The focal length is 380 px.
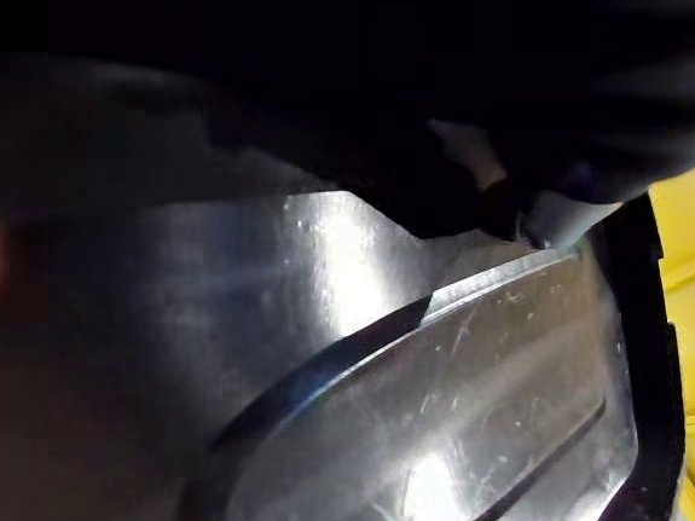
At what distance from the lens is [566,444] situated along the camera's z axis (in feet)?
0.460

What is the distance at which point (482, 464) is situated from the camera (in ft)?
0.363

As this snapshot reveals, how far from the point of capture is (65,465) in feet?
0.198

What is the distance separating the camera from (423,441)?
9.8cm

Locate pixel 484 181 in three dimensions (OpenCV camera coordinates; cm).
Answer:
(3.6, -2.1, 9.9)

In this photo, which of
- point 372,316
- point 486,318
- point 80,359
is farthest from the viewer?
point 486,318

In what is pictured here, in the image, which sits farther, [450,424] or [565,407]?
[565,407]

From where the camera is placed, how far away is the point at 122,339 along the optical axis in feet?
0.221

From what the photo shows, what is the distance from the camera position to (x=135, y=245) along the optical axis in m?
0.071

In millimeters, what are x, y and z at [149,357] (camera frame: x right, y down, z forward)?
(-35, 17, 68)

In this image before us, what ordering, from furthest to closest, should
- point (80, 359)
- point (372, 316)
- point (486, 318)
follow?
point (486, 318) → point (372, 316) → point (80, 359)

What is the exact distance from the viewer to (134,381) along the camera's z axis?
67 mm

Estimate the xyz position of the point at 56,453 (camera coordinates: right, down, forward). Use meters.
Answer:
(-0.046, 0.031, 0.060)

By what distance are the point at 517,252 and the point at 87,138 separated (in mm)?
121

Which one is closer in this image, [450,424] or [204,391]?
[204,391]

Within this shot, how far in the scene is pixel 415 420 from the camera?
0.318 ft

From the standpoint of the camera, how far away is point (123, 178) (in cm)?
7.1

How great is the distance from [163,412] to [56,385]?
1.7 centimetres

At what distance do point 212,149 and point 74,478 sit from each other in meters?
0.061

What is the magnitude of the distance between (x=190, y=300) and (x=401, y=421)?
5.9 centimetres

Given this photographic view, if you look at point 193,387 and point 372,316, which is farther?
point 372,316

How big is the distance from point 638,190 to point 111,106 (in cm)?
8.9

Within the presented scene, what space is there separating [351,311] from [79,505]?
0.060 metres
